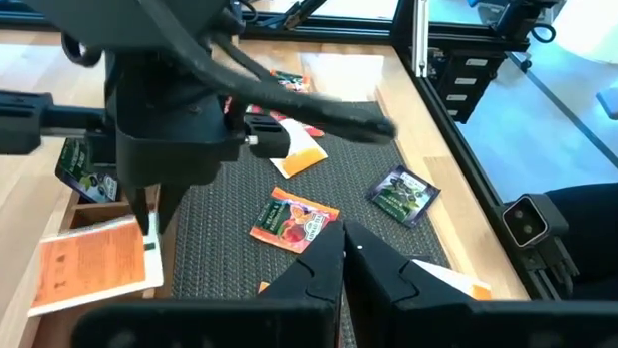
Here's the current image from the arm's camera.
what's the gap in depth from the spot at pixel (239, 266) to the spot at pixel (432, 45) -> ~13.0 in
